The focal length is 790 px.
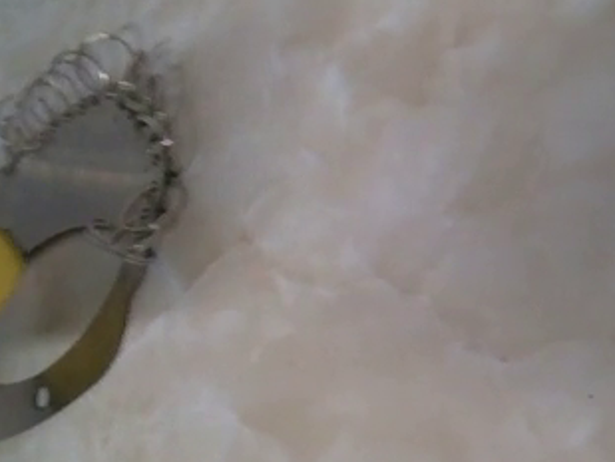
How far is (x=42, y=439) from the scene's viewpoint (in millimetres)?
296

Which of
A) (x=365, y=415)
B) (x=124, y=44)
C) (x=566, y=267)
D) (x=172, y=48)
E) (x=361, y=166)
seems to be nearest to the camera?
(x=566, y=267)

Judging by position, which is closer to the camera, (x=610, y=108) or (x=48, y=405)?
(x=610, y=108)

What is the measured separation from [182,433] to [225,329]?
3.5 centimetres

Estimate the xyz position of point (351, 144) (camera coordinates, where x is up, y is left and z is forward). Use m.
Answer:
(0.024, -0.013, 0.219)

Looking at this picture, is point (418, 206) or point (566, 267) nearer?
point (566, 267)

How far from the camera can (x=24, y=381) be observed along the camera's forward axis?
31.3 cm

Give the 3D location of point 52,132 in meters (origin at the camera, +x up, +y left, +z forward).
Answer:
(0.040, 0.104, 0.346)

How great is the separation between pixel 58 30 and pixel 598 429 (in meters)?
0.300

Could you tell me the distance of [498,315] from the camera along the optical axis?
0.172 meters

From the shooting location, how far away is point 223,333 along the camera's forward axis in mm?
238

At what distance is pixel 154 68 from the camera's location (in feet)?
0.988

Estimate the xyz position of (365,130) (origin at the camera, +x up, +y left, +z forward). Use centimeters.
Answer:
(2.7, -1.6, 21.6)

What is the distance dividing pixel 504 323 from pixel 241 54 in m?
0.139

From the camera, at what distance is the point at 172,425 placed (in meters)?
0.245

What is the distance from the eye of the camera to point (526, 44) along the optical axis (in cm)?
18.4

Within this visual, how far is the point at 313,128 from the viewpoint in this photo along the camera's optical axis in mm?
231

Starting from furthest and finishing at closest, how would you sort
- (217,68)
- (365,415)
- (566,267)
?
(217,68), (365,415), (566,267)

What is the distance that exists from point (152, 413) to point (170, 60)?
125 millimetres

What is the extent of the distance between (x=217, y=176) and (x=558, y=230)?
12.5 centimetres

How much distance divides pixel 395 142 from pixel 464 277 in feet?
0.148

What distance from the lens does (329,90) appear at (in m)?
0.231

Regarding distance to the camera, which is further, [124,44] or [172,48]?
[124,44]
